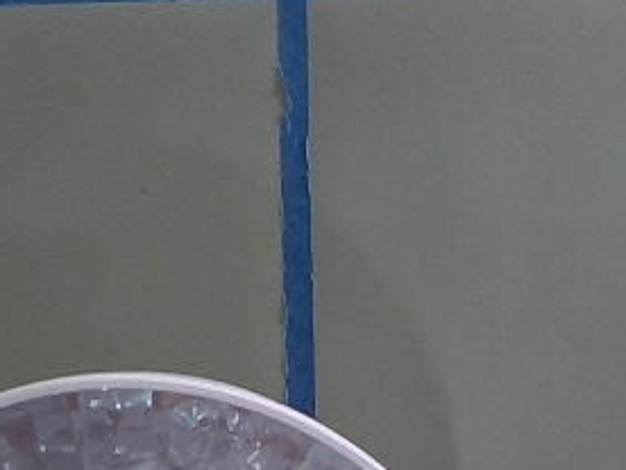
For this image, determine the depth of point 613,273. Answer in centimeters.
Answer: 36.6 cm
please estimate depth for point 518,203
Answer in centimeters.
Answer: 36.1 cm
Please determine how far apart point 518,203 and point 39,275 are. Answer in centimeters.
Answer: 16.3 cm
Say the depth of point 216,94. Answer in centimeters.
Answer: 35.0 cm
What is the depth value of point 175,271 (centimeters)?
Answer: 35.5 cm
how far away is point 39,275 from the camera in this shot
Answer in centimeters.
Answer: 35.2 cm
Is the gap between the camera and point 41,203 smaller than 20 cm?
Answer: no
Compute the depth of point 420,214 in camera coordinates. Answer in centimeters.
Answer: 35.9 cm
